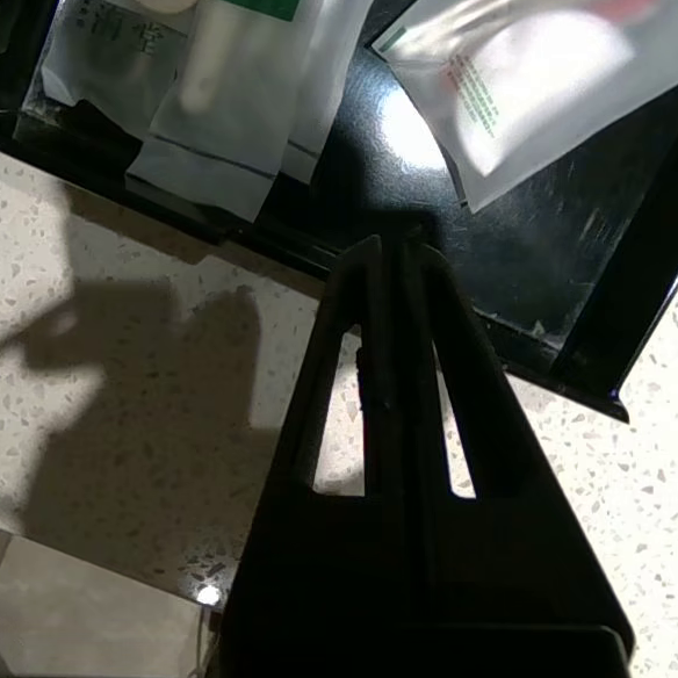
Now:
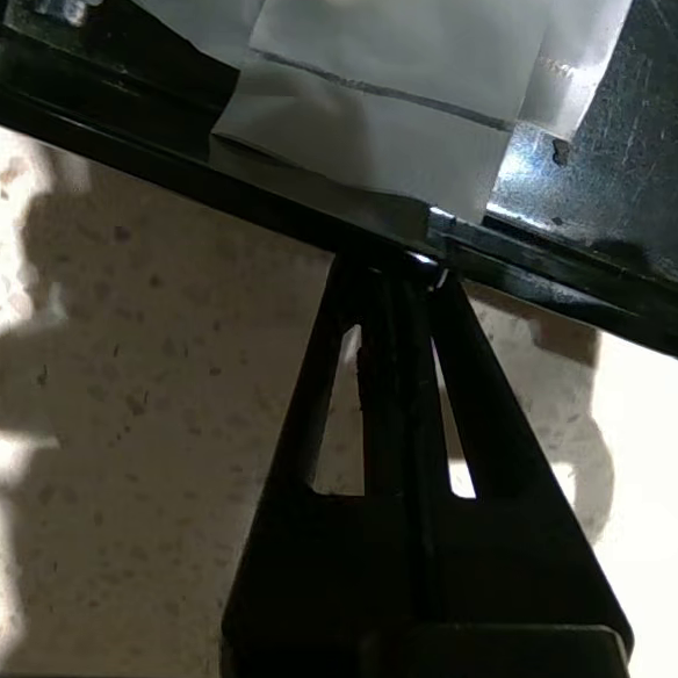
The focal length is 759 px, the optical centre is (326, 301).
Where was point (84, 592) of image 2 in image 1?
[104, 269]
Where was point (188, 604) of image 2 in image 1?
[177, 281]
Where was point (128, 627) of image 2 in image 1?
[133, 299]
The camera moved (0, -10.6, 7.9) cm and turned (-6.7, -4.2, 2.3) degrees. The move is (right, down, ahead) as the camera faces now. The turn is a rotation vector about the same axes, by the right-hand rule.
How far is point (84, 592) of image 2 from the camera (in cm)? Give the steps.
Same point in image 1: (104, 269)
Lens distortion: small
With the camera's turn undone = (104, 269) rotated by (6.7, 4.2, -2.3) degrees = (158, 188)
Parallax in y = 188 - 592 = -404 px
Pixels from centre = 188 - 301 = -113 px
Depth = (focal length * move down - pixels from centre * move ahead) / parallax = (759 * (-10.6) - (-113) * 7.9) / (-404) = (-8045.4 - (-892.7)) / (-404) = -7152.7 / (-404) = 17.7 cm
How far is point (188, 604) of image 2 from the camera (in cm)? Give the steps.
Same point in image 1: (177, 281)
Lens distortion: small
With the camera's turn undone = (177, 281) rotated by (6.7, 4.2, -2.3) degrees = (231, 197)
Parallax in y = 197 - 604 = -407 px
Pixels from centre = 197 - 301 = -104 px
Depth = (focal length * move down - pixels from centre * move ahead) / parallax = (759 * (-10.6) - (-104) * 7.9) / (-407) = (-8045.4 - (-821.6)) / (-407) = -7223.8 / (-407) = 17.7 cm
